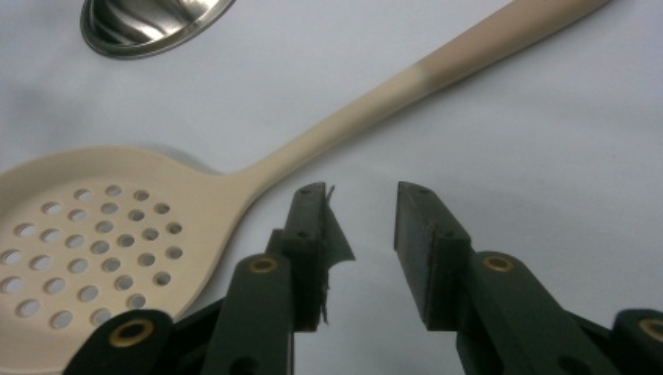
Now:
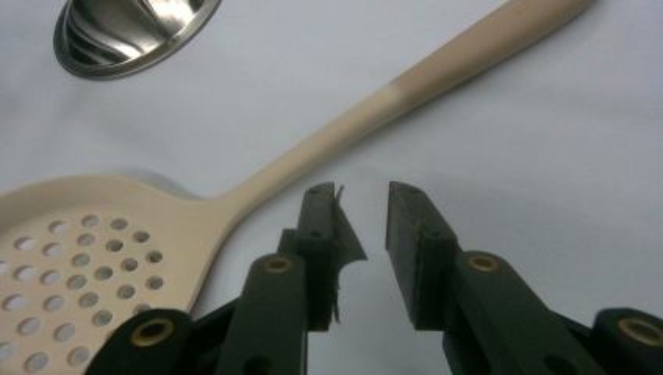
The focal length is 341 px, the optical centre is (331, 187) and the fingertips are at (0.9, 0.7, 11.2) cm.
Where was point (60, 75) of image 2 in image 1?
[86, 53]
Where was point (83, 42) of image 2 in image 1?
[109, 23]
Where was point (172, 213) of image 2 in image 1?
[193, 186]
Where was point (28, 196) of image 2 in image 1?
[56, 163]
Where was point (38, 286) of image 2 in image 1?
[63, 249]
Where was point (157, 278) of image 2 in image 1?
[176, 249]
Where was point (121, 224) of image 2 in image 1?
[143, 195]
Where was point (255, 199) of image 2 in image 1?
[274, 175]
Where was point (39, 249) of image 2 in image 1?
[65, 214]
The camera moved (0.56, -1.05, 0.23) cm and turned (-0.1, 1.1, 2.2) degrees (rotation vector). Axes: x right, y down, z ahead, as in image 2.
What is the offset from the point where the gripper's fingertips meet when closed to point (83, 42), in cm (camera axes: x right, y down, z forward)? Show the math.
Match in image 1: (109, 23)
Lens distortion: small
Without the rotation = (109, 23) rotated by (0.1, -1.1, -2.2) degrees = (93, 29)
Disparity in y = 29 − 42 = -13 px
Pixels from centre = 29 − 187 = -158 px
Depth = (focal length × move down − pixels from centre × move ahead) / disparity = (341 × (-1.05) − (-158) × 0.23) / (-13) = (-358.05 − (-36.34)) / (-13) = -321.71 / (-13) = 24.7 cm
Right of the camera ≈ -18.1 cm
Down from the camera ≈ -10.6 cm
Offset = (right, down, depth) − fingertips = (-18.1, -10.6, 24.7) − (0.9, 0.7, 11.2) = (-19.0, -11.3, 13.5) cm
Would closing now pinch that exact spot? no
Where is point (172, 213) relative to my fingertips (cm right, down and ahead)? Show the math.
Match in image 1: (193, 186)
Lens distortion: small
Without the rotation = (193, 186) rotated by (0.1, -1.1, -2.2) degrees = (185, 191)
Disparity in y = 191 − 213 = -22 px
Pixels from centre = 191 − 187 = 4 px
Depth = (focal length × move down − pixels from centre × move ahead) / disparity = (341 × (-1.05) − 4 × 0.23) / (-22) = (-358.05 − 0.92) / (-22) = -358.97 / (-22) = 16.3 cm
Right of the camera = (x − centre x) × depth / focal length = (172 − 331) × 16.3 / 341 = -7.6 cm
Down from the camera = (y − centre y) × depth / focal length = (213 − 187) × 16.3 / 341 = 1.2 cm
Offset = (right, down, depth) − fingertips = (-7.6, 1.2, 16.3) − (0.9, 0.7, 11.2) = (-8.5, 0.5, 5.1) cm
Would closing now pinch that exact spot? no
